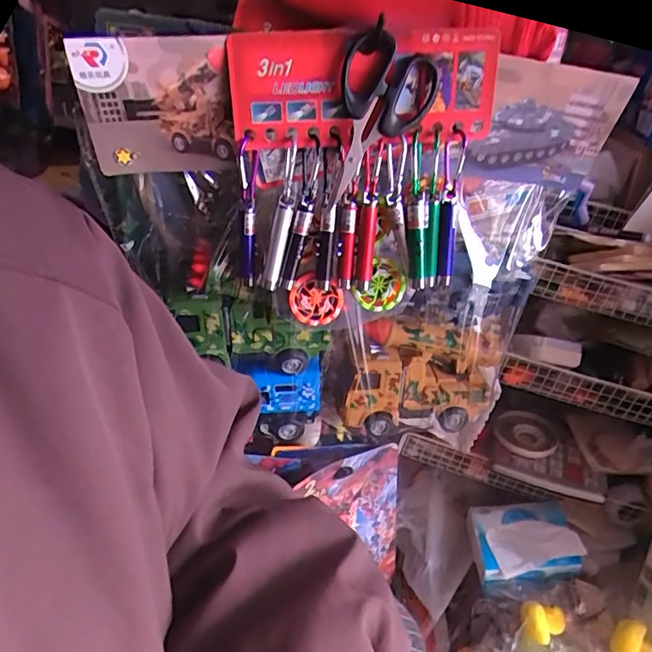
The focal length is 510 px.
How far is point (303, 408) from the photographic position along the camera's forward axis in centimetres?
49.0

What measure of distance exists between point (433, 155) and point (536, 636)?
52.7cm

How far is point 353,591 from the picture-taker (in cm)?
25.4

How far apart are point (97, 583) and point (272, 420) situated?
30.6 centimetres

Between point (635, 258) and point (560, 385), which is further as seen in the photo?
point (560, 385)

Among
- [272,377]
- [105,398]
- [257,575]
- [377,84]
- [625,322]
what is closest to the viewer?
[105,398]

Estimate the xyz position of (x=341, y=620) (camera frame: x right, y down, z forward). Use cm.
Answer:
(0.7, 13.7, 23.7)

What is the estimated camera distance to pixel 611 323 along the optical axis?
1.876 feet

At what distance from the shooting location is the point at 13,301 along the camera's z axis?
0.598 feet

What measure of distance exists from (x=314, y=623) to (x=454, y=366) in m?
0.317

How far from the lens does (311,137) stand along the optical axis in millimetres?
343

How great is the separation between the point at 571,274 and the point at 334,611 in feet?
1.409

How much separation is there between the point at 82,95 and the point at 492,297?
1.111ft

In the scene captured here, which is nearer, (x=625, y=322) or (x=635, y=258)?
(x=635, y=258)

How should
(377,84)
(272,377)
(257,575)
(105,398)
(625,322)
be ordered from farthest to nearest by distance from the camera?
(625,322) → (272,377) → (377,84) → (257,575) → (105,398)

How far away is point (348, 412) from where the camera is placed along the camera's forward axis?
0.501 m

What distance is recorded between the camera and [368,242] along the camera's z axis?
37.1 centimetres

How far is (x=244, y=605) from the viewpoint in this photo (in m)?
0.249

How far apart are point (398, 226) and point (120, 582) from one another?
0.276 meters

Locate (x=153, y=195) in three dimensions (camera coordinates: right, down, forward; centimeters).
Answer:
(-13.5, -10.2, 39.6)

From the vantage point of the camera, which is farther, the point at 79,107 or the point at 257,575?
the point at 79,107

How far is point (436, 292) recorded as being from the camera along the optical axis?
425 mm

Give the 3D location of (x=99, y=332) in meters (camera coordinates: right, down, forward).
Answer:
(-0.094, 0.003, 0.209)
